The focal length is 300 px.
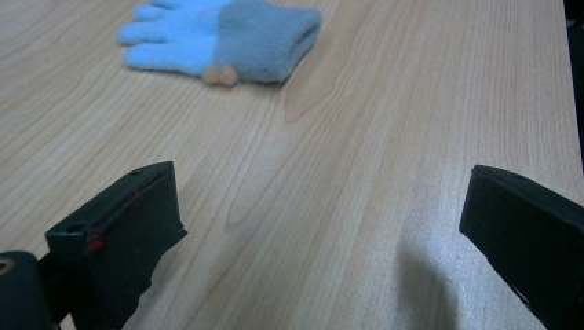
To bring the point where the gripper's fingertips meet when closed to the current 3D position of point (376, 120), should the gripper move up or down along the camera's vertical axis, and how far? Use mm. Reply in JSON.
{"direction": "up", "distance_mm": 30}

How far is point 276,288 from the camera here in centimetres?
10.5

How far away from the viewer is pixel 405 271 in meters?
0.106

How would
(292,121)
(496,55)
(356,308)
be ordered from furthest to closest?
(496,55), (292,121), (356,308)

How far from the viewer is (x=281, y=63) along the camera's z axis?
5.99 inches

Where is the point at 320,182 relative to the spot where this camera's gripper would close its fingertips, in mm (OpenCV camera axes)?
(2, 0, 15)

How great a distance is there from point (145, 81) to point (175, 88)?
0.82 inches

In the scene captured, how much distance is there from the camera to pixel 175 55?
0.560ft

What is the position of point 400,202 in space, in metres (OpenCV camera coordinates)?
(0.044, 0.015, 0.121)

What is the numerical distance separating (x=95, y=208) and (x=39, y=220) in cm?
8.9

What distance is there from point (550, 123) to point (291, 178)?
125 mm

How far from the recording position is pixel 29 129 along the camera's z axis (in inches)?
6.11

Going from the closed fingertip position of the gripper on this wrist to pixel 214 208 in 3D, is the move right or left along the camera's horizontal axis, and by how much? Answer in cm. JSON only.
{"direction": "left", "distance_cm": 4.2}

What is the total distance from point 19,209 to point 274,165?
0.111 metres

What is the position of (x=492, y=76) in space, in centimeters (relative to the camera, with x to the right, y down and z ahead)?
(10.8, -4.8, 15.9)

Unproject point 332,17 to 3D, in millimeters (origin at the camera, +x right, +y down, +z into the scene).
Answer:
(27, -100, 200)

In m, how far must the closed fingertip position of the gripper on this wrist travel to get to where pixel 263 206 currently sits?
0.025

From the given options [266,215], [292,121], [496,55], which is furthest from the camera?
[496,55]

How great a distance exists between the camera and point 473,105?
0.487 ft

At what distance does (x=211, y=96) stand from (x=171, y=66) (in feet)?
0.109

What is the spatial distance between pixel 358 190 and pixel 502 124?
79mm

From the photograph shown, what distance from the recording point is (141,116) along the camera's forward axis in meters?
0.156

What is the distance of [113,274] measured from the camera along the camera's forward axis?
6.3 cm

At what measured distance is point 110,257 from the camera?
6.2 cm

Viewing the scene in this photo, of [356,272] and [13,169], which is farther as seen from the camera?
[13,169]

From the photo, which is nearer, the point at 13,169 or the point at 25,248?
the point at 25,248

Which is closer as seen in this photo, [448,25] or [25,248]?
[25,248]
